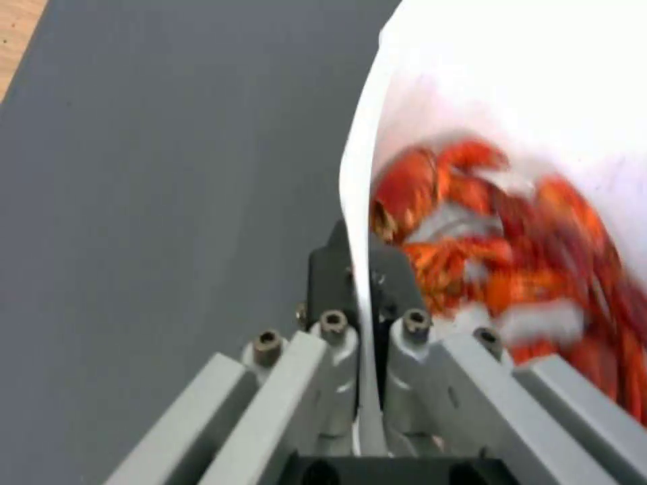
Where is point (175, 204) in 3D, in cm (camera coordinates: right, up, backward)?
(-8.2, 1.6, -18.0)

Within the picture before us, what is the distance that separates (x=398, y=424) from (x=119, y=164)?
175 mm

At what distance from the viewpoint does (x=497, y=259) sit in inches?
6.72

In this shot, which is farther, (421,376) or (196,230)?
(196,230)

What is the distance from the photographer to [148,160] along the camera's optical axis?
7.28 inches

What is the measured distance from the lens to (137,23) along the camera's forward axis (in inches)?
8.40

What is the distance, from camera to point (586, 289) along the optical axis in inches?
6.38

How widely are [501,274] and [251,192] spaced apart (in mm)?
142

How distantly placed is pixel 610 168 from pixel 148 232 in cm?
25.7

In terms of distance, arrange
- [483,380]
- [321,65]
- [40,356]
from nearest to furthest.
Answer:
1. [483,380]
2. [40,356]
3. [321,65]

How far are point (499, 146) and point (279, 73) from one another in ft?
0.48

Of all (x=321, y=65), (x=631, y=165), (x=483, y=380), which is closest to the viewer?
(x=483, y=380)

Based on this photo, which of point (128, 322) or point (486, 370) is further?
point (128, 322)

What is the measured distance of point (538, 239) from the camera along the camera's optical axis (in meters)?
0.17

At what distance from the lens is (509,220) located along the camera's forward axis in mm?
177

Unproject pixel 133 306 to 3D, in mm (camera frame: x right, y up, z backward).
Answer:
(-93, -23, -159)

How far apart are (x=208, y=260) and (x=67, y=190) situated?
7.8cm

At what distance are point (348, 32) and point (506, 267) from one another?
0.17 meters

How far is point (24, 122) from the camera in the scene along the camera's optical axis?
6.93 inches

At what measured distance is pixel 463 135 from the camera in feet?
0.63

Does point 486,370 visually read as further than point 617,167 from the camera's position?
No

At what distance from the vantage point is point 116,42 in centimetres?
20.5

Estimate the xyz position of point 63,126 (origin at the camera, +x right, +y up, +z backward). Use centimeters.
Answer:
(-14.5, 4.8, -18.0)
